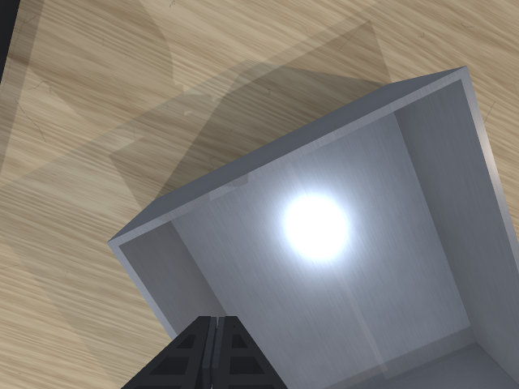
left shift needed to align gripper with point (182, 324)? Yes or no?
Yes.
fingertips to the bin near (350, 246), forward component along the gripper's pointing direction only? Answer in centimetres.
14.3 cm.
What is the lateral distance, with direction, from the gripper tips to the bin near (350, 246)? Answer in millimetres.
Right by 98 mm.
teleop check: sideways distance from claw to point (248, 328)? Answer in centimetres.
Right by 1.0 cm.
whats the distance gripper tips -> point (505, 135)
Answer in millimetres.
271 mm.
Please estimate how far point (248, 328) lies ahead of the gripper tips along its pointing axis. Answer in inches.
5.5 in.
